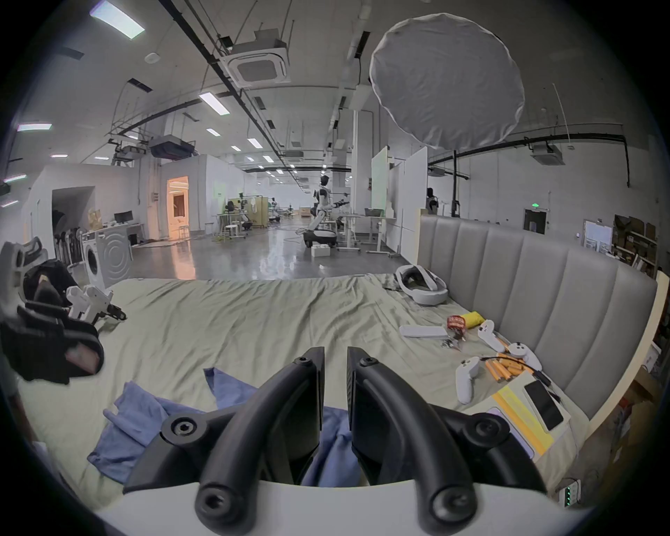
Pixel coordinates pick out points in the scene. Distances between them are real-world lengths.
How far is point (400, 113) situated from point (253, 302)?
1.225 meters

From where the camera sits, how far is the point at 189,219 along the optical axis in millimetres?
5692

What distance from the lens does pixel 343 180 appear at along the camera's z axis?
6589 mm

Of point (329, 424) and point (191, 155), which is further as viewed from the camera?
point (191, 155)

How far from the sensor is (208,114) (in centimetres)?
429.9

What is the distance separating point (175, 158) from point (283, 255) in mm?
6057

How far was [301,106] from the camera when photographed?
5208 millimetres

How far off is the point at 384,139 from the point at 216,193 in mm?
6017

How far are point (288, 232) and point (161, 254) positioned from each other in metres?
3.761

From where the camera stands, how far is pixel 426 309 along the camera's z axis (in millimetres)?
694

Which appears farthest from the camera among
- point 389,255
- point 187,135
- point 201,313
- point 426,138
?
point 187,135

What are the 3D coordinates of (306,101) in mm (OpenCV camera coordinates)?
(-946, -5489, 4986)

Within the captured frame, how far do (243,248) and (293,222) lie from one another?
2565 mm

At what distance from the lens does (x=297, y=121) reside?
5848mm

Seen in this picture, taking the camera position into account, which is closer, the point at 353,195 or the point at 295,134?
the point at 353,195

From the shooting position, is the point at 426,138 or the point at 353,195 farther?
the point at 353,195

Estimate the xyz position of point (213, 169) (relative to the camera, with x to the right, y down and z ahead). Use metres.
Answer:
(-4.372, -3.540, 5.685)

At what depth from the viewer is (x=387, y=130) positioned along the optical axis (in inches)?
202.70

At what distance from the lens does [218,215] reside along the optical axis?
219.11 inches

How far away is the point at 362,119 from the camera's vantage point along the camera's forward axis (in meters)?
4.947

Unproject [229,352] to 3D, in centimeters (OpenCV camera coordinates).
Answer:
(-27.9, 22.3, 44.8)

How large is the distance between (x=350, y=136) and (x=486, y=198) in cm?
563.3

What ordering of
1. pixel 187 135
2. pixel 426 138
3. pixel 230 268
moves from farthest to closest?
pixel 187 135, pixel 230 268, pixel 426 138
